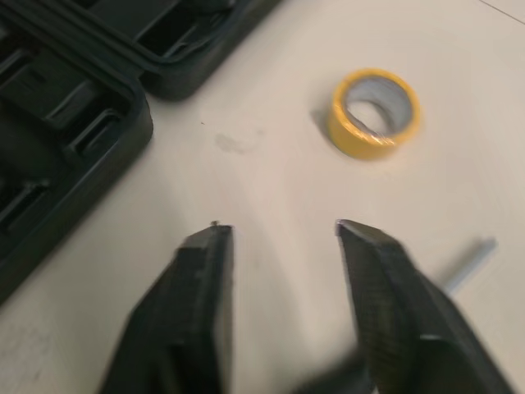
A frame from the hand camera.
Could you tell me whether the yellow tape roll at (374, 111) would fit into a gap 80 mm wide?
Yes
